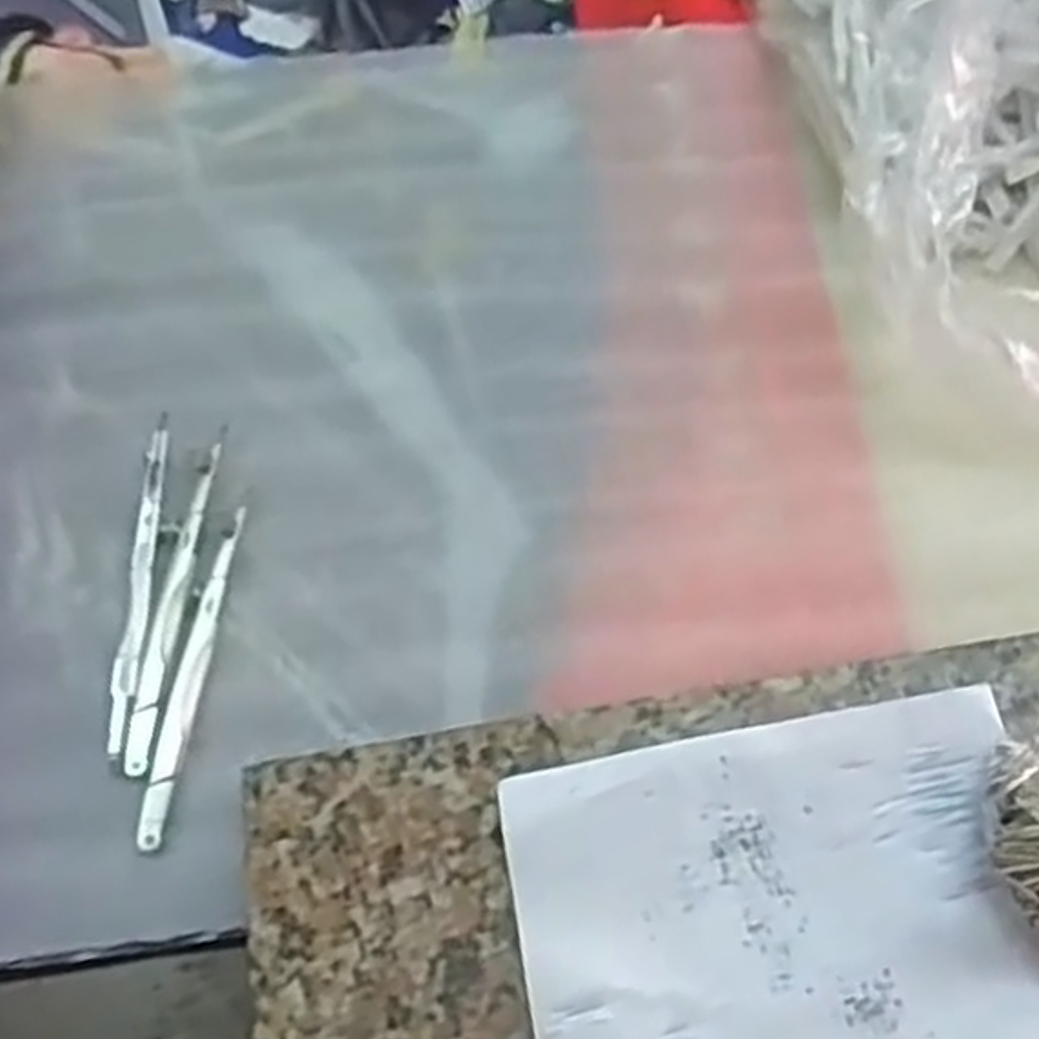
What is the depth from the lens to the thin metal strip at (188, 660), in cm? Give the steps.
Edge pixels: (235, 511), (141, 854)
Real size parallel to the image plane ≈ 10.1 cm
Apparent size = √((235 - 141)² + (854 - 511)²) = 356 px
Focal length ≈ 1230 px
Distance = focal length · real size / apparent size = 1230 · 10.1 / 356 = 34.9 cm
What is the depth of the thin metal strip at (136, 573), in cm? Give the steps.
Edge pixels: (165, 423), (112, 764)
Real size parallel to the image plane ≈ 10.0 cm
Apparent size = √((165 - 112)² + (764 - 423)²) = 345 px
Distance = focal length · real size / apparent size = 1230 · 10.0 / 345 = 35.7 cm
